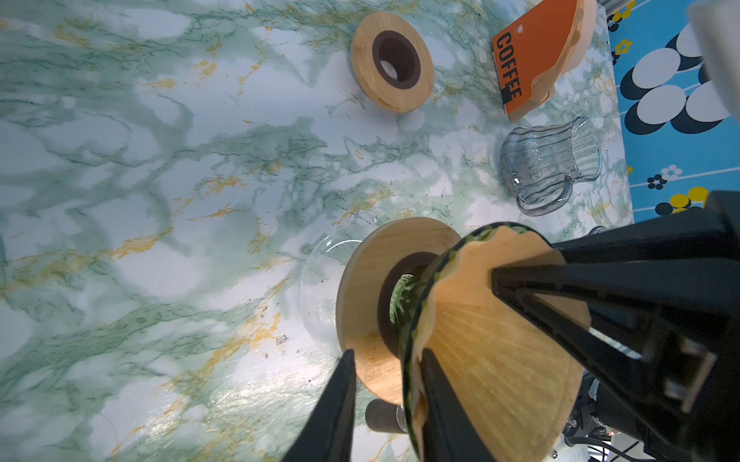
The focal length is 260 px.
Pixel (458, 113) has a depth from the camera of 13.9 in.
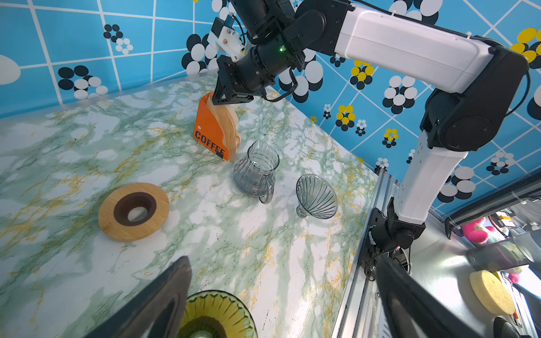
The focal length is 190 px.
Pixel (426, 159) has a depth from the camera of 12.6 in.
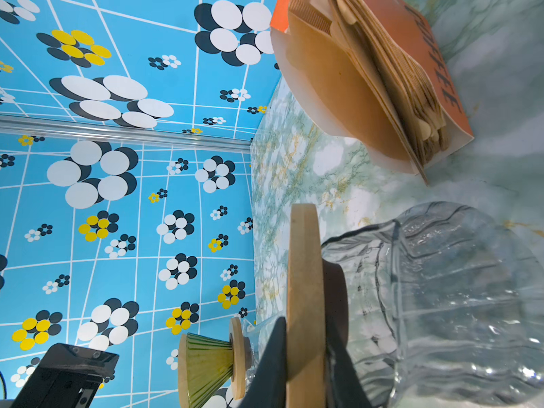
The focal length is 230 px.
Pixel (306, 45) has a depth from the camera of 5.6 in.
